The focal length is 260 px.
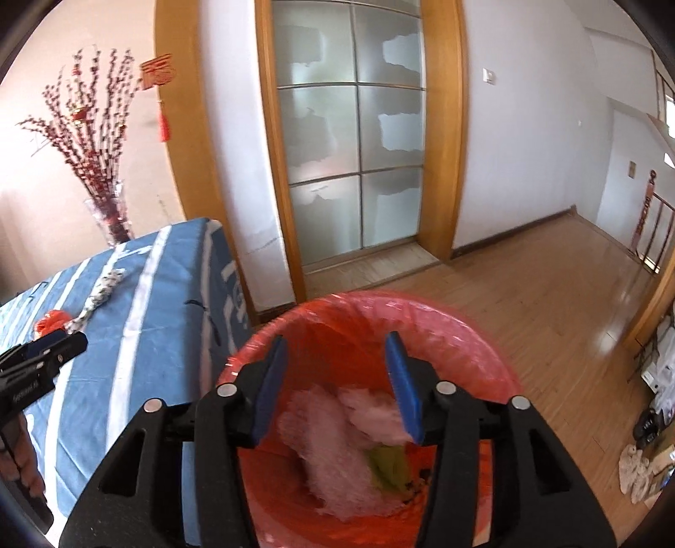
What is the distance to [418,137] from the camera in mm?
1370

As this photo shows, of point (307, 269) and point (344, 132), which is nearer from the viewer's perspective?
point (344, 132)

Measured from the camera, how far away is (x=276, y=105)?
0.758 m

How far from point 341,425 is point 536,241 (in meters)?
2.356

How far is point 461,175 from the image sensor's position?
126.1cm

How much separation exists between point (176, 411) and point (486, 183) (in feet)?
5.855

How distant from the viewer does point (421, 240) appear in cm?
174.4

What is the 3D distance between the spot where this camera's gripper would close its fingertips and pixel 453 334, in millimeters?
187

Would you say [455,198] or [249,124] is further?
[455,198]

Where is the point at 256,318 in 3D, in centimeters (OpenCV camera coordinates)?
(-39.2, 21.7, 121.4)

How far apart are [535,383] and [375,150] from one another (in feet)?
4.753

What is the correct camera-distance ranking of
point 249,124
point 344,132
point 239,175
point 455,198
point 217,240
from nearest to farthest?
point 217,240, point 249,124, point 239,175, point 344,132, point 455,198

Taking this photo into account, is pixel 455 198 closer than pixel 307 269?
Yes

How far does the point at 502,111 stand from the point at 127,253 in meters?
1.896

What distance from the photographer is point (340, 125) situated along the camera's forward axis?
117.3cm

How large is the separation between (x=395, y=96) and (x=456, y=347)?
4.644ft

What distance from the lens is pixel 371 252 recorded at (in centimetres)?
170.7

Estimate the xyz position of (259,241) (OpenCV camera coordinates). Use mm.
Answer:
(-320, -137, 1044)

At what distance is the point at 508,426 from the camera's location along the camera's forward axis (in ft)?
0.184

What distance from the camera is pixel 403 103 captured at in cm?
121.4

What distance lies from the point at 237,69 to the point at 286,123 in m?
0.446

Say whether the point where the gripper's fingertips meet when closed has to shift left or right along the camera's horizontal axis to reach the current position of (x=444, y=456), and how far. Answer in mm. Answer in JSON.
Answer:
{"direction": "right", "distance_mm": 25}

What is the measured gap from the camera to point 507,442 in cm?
5.2

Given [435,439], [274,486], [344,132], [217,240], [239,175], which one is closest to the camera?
[435,439]

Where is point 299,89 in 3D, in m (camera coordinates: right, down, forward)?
(-0.175, -0.868, 0.992)

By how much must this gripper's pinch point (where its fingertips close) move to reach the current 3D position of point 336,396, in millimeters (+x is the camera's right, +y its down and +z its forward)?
(-2, 139, 215)

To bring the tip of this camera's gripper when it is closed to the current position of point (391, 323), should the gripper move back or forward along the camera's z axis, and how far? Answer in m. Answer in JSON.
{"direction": "forward", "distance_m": 0.176}
